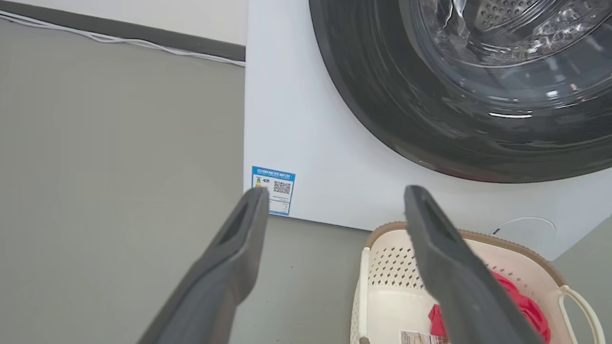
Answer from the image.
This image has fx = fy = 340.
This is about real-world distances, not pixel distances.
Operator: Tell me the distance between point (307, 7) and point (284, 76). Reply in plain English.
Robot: Just about 10.3 centimetres.
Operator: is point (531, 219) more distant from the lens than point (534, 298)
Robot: Yes.
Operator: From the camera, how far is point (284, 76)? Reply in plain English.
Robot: It's 48.1 centimetres away.
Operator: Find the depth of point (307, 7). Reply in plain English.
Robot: Somewhere near 40.5 centimetres.
